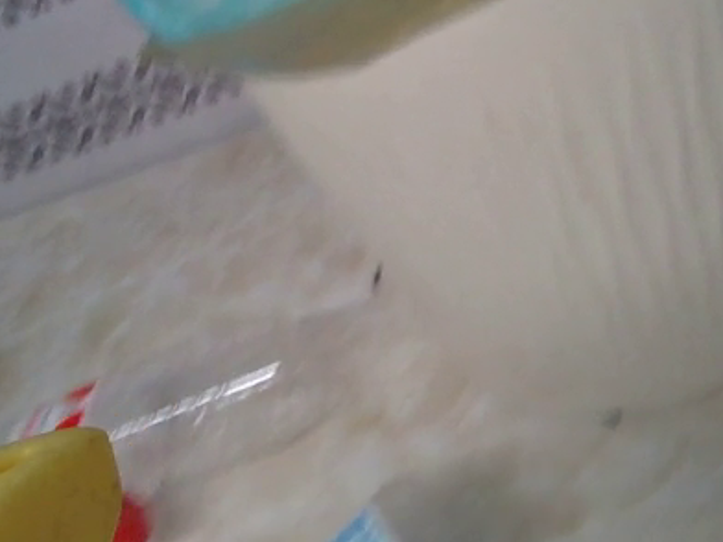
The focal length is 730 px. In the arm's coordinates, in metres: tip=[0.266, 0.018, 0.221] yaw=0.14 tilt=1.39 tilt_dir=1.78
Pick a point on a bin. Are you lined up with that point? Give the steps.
Bin: at (583, 166)
Where the gripper would land, going straight down: below the image
Error right in the image ≈ 0.025 m
Error up in the image ≈ 0.127 m
Image right, in the arm's axes = (cos(yaw), sin(yaw)) = (cos(0.14), sin(0.14)) = (0.990, 0.140)
Image up, in the arm's axes = (-sin(yaw), cos(yaw)) = (-0.140, 0.990)
Move = error right × image right + error up × image up = 0.025 × (0.990, 0.140) + 0.127 × (-0.140, 0.990) = (0.007, 0.129) m
Target = tip + move = (0.266, 0.018) + (0.007, 0.129) = (0.273, 0.147) m
Distance to move = √(0.007² + 0.129²) = 0.129 m
Lined up (within 0.02 m)? 0.129 ≥ 0.02, so no
